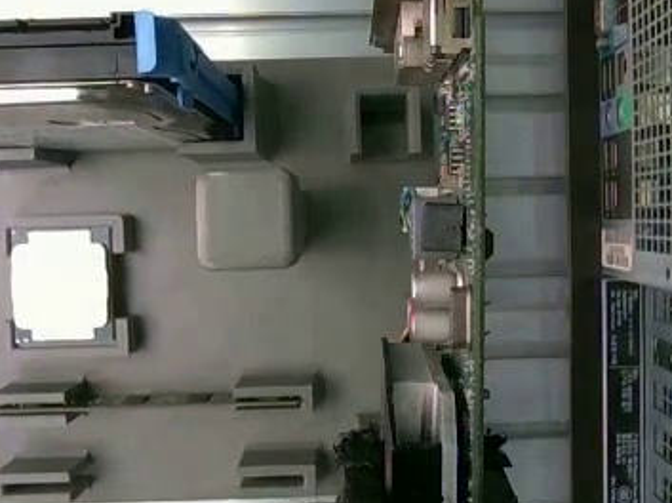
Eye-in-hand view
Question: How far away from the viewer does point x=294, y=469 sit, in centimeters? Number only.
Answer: 33.9

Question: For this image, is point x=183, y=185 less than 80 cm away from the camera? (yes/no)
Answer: Yes

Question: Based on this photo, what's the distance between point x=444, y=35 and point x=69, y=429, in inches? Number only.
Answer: 11.8

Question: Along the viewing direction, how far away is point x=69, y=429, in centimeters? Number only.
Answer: 36.4

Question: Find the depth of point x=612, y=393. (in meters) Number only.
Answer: 0.343

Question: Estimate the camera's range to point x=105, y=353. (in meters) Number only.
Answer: 0.351

